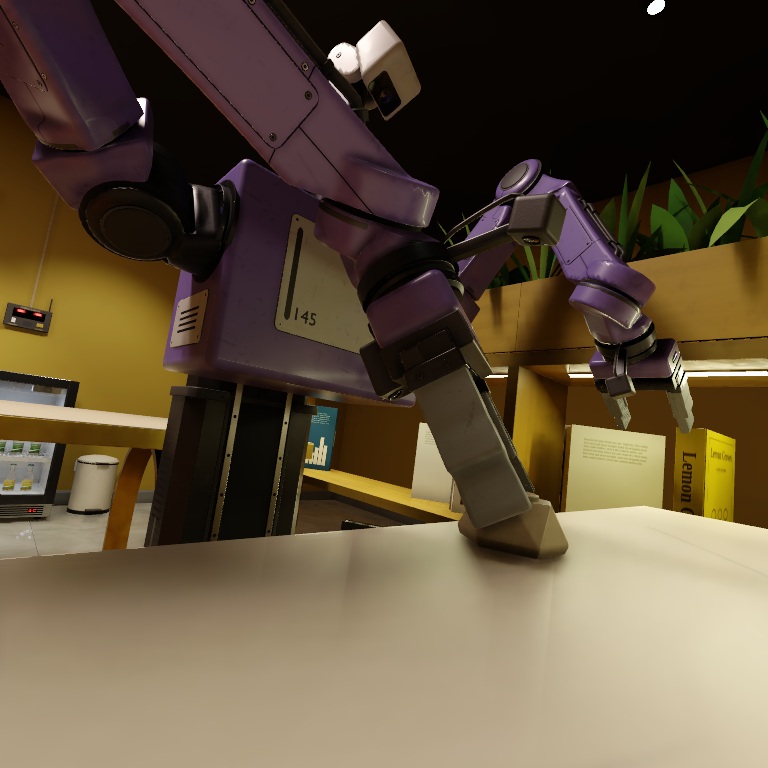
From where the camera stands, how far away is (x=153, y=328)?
3.40m

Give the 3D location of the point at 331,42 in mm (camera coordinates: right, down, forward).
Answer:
(-263, -1713, 2077)

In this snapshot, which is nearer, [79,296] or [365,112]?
[365,112]

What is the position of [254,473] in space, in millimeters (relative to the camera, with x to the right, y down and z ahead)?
(-210, 145, 672)

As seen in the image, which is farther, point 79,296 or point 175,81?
point 79,296

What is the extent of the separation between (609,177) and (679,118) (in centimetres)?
54.8

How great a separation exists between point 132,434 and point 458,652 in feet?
3.07

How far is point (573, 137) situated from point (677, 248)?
2215mm

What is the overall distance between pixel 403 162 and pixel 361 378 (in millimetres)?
2810

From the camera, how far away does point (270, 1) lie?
226 millimetres

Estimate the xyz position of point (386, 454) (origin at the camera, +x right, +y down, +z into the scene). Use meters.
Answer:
(0.025, 0.713, 4.190)

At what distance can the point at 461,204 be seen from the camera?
3336mm

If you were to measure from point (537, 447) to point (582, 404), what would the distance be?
7.432 feet

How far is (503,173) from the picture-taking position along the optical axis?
2895mm

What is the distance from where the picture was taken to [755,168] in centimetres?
66.8

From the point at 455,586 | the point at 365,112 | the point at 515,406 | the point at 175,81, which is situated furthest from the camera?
the point at 175,81

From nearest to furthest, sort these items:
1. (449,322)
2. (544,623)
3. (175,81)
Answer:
(544,623) < (449,322) < (175,81)

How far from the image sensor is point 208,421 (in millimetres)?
622

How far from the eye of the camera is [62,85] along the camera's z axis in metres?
0.31

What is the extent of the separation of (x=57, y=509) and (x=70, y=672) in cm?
361.6

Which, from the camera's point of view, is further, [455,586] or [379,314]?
[379,314]

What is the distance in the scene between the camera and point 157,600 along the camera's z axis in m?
0.11

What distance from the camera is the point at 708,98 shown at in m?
2.11
